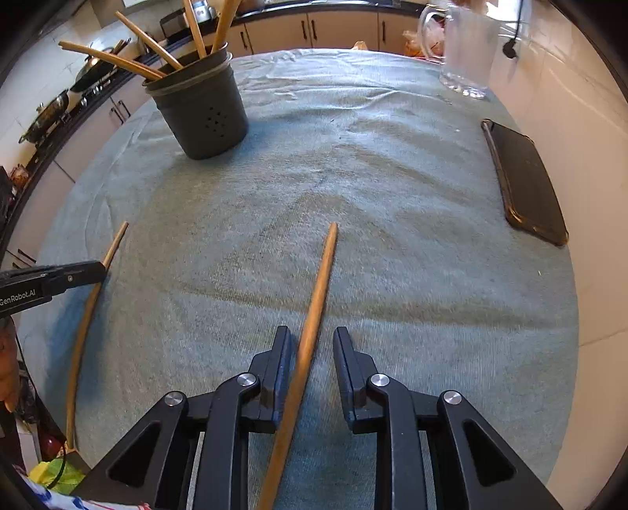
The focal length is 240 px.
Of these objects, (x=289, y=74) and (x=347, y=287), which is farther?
(x=289, y=74)

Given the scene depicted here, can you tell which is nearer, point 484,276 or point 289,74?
point 484,276

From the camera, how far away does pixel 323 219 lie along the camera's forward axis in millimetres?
158

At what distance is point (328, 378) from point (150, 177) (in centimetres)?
26.0

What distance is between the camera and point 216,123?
0.175 m

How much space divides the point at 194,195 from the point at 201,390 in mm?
155

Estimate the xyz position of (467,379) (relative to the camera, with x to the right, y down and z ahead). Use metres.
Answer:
(0.090, 0.062, 0.106)

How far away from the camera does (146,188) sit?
202 mm

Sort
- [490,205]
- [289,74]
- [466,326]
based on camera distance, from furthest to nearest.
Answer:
1. [289,74]
2. [490,205]
3. [466,326]

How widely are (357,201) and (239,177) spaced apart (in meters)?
0.100

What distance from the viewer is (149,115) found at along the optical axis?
29.7cm

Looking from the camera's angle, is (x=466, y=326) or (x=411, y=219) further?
(x=411, y=219)

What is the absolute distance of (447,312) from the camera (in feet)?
0.407

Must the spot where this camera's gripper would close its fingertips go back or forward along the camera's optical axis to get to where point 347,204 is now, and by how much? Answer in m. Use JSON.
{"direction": "forward", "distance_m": 0.032}

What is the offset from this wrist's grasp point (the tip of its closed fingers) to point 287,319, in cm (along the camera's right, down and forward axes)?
(-1.3, -0.9, 0.5)

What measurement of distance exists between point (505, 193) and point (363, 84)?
218mm

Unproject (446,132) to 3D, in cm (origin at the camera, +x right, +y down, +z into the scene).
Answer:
(14.1, -14.2, 18.7)

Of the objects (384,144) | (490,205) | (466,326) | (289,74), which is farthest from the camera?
(289,74)

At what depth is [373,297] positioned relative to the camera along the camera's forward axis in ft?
0.439

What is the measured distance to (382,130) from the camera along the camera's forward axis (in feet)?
0.629

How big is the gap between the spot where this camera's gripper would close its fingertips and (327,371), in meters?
0.021

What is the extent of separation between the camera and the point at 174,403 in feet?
0.205

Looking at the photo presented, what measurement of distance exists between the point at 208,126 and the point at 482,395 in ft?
0.938

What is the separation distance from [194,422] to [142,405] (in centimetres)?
10.3

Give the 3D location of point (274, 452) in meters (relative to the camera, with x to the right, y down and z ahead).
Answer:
(-0.018, 0.095, 0.100)

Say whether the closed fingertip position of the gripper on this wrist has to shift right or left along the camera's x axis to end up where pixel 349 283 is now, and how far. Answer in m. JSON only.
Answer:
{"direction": "right", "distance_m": 0.022}

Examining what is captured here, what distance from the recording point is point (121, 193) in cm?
20.9
